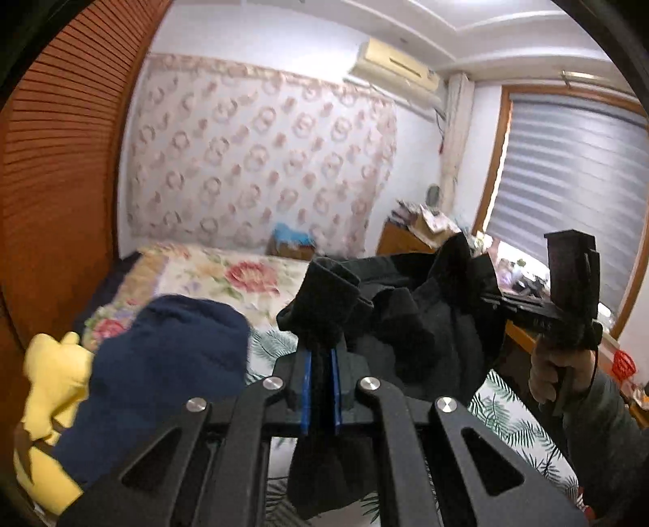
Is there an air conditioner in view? yes
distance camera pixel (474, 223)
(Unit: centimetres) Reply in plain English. Its depth is about 180 centimetres.
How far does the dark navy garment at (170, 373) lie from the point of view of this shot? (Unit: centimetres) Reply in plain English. Close to 19 centimetres.
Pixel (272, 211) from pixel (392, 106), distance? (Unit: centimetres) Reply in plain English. Somewhere around 143 centimetres.
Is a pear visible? no
